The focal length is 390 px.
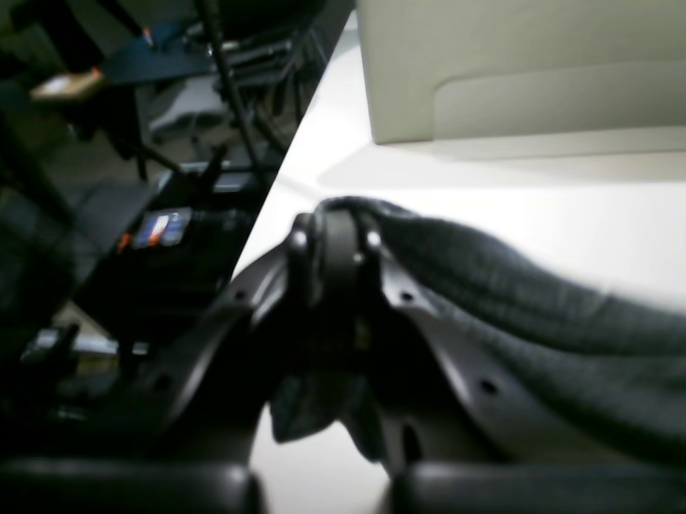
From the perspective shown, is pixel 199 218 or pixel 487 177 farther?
pixel 199 218

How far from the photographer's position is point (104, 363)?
97.2cm

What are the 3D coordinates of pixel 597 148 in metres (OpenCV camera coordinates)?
(0.367, -0.158, 0.580)

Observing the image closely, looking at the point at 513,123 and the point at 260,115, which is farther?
the point at 260,115

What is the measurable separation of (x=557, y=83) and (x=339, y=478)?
1.931 feet

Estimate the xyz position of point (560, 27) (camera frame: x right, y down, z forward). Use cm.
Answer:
(28.1, -29.8, 51.6)

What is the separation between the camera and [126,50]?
3.644 ft

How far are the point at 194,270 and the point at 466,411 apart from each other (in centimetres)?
90.4

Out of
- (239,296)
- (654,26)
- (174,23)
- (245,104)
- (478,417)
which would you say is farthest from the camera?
(174,23)

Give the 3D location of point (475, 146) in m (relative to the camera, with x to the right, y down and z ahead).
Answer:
(0.215, -0.180, 0.646)

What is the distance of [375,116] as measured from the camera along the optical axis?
659 mm

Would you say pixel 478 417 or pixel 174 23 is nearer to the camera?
pixel 478 417

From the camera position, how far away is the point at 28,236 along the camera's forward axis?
50.6 cm

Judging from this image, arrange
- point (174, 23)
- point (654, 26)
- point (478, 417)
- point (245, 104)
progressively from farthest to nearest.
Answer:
point (174, 23) → point (245, 104) → point (654, 26) → point (478, 417)

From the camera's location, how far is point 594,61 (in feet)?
1.772

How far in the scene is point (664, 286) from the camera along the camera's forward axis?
405 millimetres

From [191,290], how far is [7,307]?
42.7 centimetres

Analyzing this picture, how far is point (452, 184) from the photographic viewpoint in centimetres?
59.4

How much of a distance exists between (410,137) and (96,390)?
911 mm

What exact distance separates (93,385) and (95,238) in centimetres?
64.2

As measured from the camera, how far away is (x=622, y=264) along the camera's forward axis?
1.417 feet

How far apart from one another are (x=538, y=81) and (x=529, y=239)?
0.254 metres

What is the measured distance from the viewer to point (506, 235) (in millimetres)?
499
